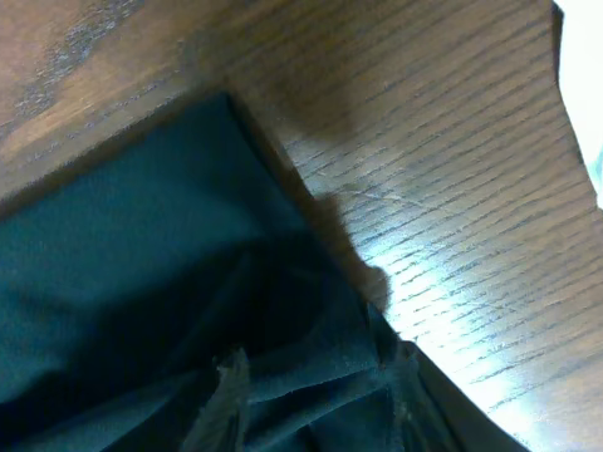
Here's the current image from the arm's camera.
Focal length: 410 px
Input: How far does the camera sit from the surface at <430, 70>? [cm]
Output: From the lens, the surface at <430, 70> is about 10.7 cm away.
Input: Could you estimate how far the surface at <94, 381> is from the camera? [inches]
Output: The distance from the camera to the surface at <94, 381> is 5.7 in.
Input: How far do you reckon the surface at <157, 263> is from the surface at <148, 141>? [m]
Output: The distance separating the surface at <157, 263> and the surface at <148, 141> is roughly 0.037 m.
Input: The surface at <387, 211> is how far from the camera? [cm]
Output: From the lens, the surface at <387, 211> is about 12.4 cm away.
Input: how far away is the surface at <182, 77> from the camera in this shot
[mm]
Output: The distance between the lens and the surface at <182, 77> is 110 mm.
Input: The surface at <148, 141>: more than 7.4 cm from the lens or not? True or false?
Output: True.
